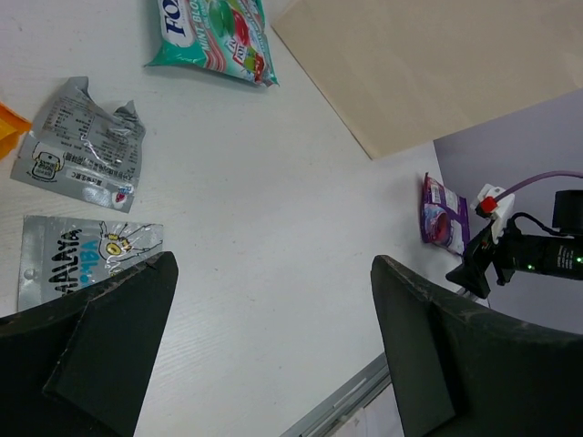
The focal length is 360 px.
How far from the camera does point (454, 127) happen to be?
477 mm

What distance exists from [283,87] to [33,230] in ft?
1.117

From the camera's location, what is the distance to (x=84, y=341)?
0.277ft

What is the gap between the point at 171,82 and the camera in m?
0.371

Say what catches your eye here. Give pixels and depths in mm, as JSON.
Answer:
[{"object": "silver packets", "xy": [83, 155], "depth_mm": 300}]

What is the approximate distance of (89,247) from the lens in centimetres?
29.5

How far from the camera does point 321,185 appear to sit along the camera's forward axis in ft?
1.646

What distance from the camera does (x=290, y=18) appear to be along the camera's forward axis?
1.502 feet

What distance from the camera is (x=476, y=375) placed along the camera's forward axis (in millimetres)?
67

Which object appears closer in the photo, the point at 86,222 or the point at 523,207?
the point at 86,222

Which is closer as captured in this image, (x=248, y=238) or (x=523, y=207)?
(x=248, y=238)

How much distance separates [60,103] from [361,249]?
416 mm

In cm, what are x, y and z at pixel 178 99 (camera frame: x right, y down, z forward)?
(-11.2, -12.8, 37.3)

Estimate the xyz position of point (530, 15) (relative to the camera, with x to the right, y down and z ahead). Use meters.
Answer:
(0.245, -0.205, 0.352)

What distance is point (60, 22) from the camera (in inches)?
12.12

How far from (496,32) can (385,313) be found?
38.4 cm

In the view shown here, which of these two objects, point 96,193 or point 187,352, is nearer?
point 96,193

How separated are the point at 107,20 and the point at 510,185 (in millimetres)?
752
